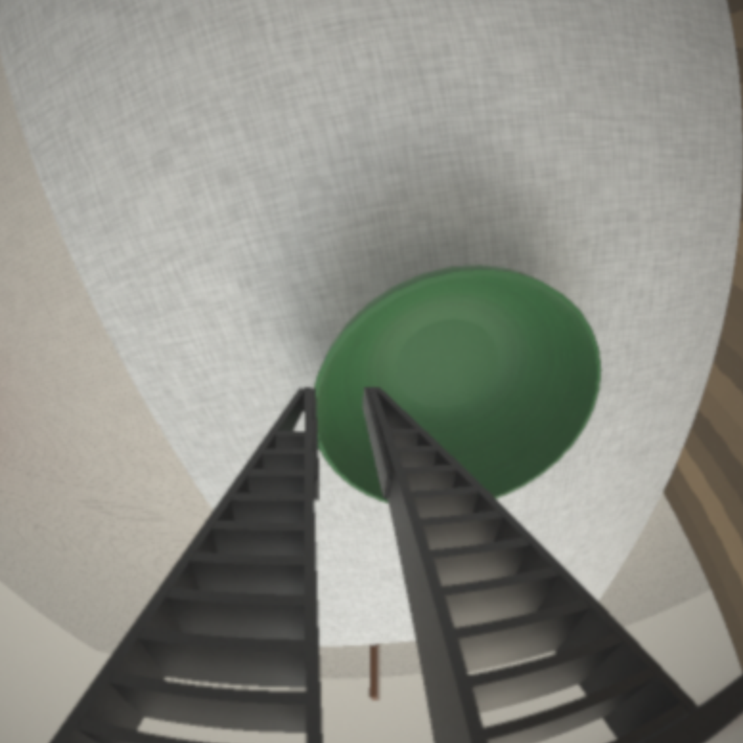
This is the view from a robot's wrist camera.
**Question:** How far past the fingertips, in the pointing direction, is the bowl at pixel (464, 374)? Give it in m. Use a full sentence.
**Answer:** Looking down the gripper's axis, the fingertips are behind the bowl at pixel (464, 374) by 0.139 metres.

**Question:** If you want to line up with the bowl at pixel (464, 374), is it a left or a right move? Use a full sentence.
**Answer:** With the gripper as reference, the bowl at pixel (464, 374) sits to the right.

**Question:** Could you work out how far sideways the hand must move to line up with pixel (638, 439)? Give it in m. Use a full sentence.
**Answer:** The left/right displacement of pixel (638, 439) relative to the tool tip is 0.306 metres to the right.

**Question:** Would moving the gripper 0.04 metres in its pointing direction leave it still before pixel (579, 343)?
**Answer:** yes

